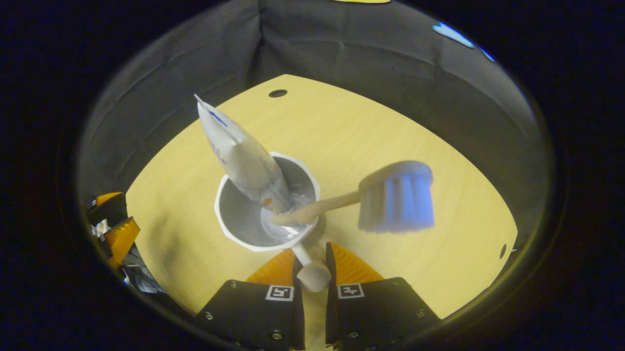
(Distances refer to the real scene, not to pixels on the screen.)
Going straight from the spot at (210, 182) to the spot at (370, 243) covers 11.2 inches.
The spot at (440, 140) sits 11.5 inches from the camera.
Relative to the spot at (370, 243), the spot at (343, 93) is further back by 6.9 inches.
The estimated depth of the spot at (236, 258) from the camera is 7.3 inches.
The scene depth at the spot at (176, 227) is 8.4 inches.
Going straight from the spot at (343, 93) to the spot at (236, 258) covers 19.5 inches.
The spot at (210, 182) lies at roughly 10.0 inches from the camera.
